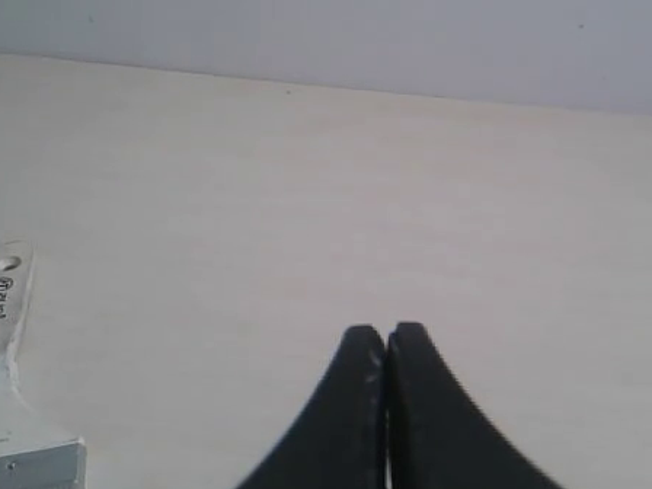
<question>At what distance from the camera does pixel x=271, y=154 appear?</question>
<answer>Approximately 56.5 centimetres.</answer>
<question>is pixel x=301, y=456 behind pixel x=38, y=125 depth-wise
Write 1 for yes and 0 for no.</question>
<answer>0</answer>
<question>Tell me the distance from the camera to pixel x=466, y=101.</question>
<answer>Roughly 66.0 centimetres from the viewpoint.</answer>
